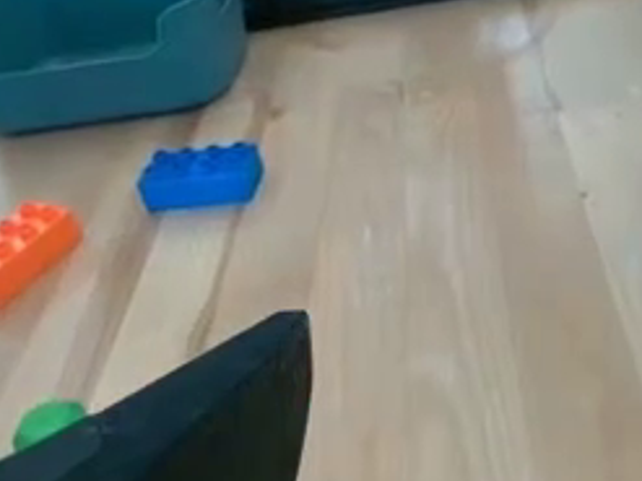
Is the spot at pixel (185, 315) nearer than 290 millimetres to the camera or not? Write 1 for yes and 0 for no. 0
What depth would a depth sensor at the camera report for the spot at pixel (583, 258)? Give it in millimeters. 375
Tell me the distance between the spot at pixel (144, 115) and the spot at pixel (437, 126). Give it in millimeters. 213
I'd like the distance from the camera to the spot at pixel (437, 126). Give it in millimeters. 503
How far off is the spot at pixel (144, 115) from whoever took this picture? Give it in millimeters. 602
